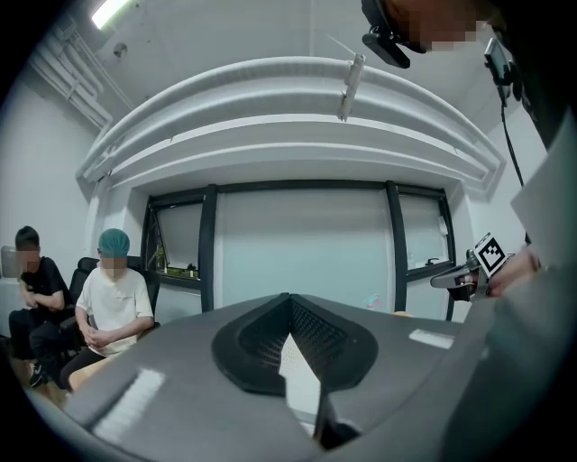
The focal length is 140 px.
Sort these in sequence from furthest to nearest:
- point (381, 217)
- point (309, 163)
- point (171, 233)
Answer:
point (171, 233) > point (381, 217) > point (309, 163)

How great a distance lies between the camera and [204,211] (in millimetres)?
1123

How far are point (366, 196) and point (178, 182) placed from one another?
5.870 ft

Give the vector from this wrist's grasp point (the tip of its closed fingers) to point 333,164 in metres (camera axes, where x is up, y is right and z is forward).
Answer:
(0.532, 0.331, 0.814)

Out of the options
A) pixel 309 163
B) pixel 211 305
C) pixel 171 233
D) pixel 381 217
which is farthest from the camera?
pixel 171 233

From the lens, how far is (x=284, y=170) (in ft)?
3.339

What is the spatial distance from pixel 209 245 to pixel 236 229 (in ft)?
0.911

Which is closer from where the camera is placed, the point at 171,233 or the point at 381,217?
the point at 381,217

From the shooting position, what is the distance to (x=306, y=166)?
0.954 m

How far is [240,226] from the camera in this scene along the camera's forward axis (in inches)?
46.94

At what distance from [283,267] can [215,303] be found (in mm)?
712

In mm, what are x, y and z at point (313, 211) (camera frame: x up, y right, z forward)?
(157, 229, 1182)

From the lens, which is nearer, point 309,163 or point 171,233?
point 309,163

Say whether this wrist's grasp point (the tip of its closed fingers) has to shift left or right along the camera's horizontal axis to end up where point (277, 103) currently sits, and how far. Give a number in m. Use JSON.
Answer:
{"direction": "left", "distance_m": 0.067}

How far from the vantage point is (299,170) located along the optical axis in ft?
3.304

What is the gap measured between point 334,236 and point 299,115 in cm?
96.5

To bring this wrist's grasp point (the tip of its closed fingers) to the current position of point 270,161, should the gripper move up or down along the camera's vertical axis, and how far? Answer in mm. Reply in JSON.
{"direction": "up", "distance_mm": 526}

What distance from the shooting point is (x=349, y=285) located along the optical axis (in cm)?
105.8

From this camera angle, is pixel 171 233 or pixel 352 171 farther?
pixel 171 233

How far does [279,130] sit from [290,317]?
1098 mm

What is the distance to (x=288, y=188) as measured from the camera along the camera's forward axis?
118.5 centimetres

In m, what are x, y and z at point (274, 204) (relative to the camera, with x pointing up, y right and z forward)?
(0.225, -0.115, 1.210)

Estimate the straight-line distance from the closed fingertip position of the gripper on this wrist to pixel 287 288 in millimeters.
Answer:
1067

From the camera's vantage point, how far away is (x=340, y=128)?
2.707ft

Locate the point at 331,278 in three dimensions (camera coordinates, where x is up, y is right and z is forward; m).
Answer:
(-0.413, 0.369, 1.077)

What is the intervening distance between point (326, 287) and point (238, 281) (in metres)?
0.760

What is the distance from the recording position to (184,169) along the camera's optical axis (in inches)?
35.92
